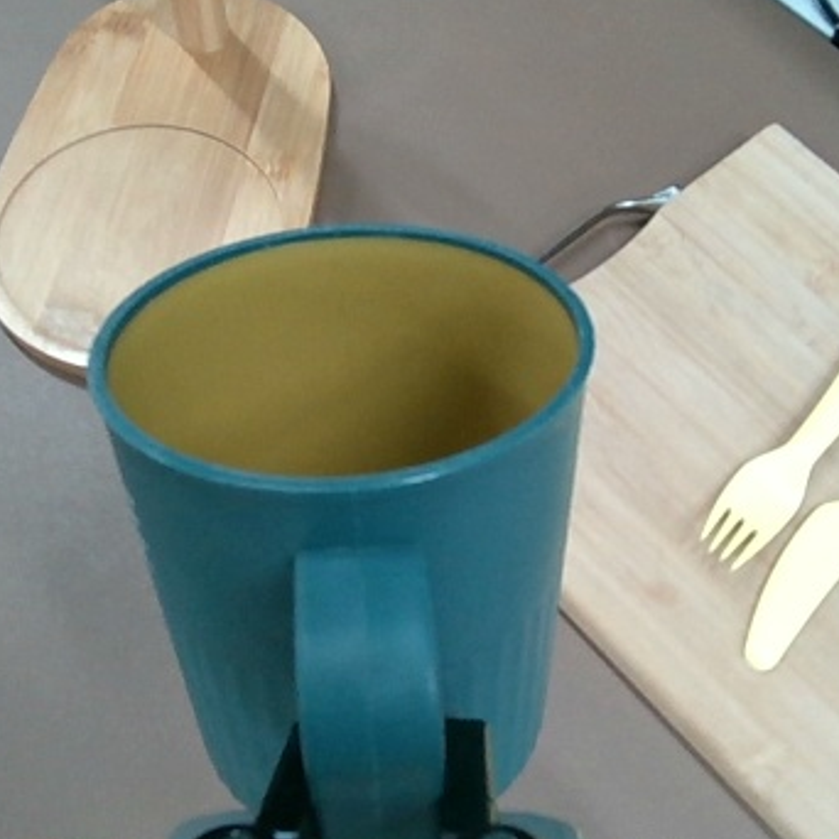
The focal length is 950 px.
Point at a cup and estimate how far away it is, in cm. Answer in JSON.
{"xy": [337, 408], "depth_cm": 20.0}
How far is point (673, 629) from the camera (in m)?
0.343
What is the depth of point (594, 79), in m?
0.473
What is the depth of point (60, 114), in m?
0.425
